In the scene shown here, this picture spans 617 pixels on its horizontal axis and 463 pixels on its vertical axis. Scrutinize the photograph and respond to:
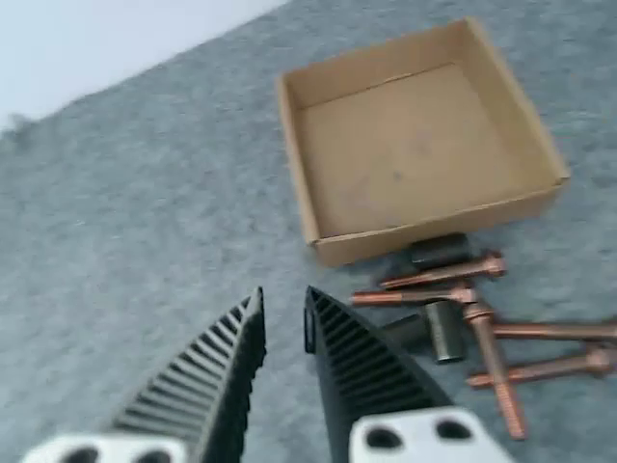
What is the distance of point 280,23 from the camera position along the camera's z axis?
0.36 metres

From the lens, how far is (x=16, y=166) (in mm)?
363

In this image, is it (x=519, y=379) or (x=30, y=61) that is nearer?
(x=519, y=379)

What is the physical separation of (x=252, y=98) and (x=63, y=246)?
0.587ft

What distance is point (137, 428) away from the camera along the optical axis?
7.8 cm

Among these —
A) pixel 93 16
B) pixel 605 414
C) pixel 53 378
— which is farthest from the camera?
pixel 93 16

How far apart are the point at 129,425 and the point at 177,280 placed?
0.22m

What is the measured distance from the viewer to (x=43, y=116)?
1.236 feet

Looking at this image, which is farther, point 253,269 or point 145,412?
point 253,269

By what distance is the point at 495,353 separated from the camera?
233mm

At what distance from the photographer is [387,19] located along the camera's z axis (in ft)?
1.11

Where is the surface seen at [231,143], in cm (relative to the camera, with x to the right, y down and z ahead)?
(-5.5, -6.9, 32.4)

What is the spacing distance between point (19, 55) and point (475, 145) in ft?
1.28

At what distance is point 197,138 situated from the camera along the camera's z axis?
13.09 inches

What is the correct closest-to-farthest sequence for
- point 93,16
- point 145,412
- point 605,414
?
point 145,412
point 605,414
point 93,16

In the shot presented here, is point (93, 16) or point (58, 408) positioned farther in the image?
point (93, 16)

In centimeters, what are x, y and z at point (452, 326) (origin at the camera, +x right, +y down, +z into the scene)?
(8.1, 5.0, 24.1)

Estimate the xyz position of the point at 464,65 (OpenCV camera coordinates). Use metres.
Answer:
(0.113, -0.122, 0.310)

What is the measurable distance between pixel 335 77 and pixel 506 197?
0.15m

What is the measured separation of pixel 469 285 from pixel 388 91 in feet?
0.50

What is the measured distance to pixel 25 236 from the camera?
33.4 cm

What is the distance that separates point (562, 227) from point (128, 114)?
32.5 centimetres

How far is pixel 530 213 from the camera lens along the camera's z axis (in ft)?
0.85
